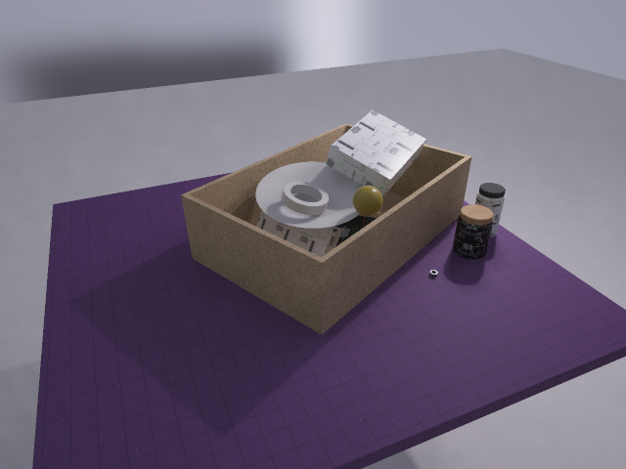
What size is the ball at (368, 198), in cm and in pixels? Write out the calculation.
Actual size ≈ 6.3 cm
Opposite edges: (368, 186), (368, 215)
Size in pixels = 215 - 186 = 29 px
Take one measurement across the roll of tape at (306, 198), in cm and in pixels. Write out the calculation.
Actual size ≈ 10.2 cm
Opposite edges: (283, 190), (325, 205)
Size in pixels = sqrt((325 - 283)^2 + (205 - 190)^2) = 45 px
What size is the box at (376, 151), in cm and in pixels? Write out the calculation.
Actual size ≈ 17.3 cm
Opposite edges: (346, 134), (406, 169)
Size in pixels = sqrt((406 - 346)^2 + (169 - 134)^2) = 69 px
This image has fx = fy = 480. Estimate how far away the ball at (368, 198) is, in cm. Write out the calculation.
Distance = focal length * actual size / size in pixels = 480 * 6.3 / 29 = 104.3 cm
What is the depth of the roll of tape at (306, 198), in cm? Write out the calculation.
Distance = focal length * actual size / size in pixels = 480 * 10.2 / 45 = 108.8 cm
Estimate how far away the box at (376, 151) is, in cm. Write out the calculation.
Distance = focal length * actual size / size in pixels = 480 * 17.3 / 69 = 120.3 cm
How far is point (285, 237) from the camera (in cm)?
111.9
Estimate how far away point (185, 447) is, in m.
0.714
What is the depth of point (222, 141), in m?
3.688
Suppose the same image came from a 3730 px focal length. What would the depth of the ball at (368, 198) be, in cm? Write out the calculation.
Distance = focal length * actual size / size in pixels = 3730 * 6.3 / 29 = 810.3 cm
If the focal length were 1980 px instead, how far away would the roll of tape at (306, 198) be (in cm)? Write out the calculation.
Distance = focal length * actual size / size in pixels = 1980 * 10.2 / 45 = 448.8 cm
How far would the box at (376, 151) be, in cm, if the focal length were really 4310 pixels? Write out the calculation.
Distance = focal length * actual size / size in pixels = 4310 * 17.3 / 69 = 1080.6 cm
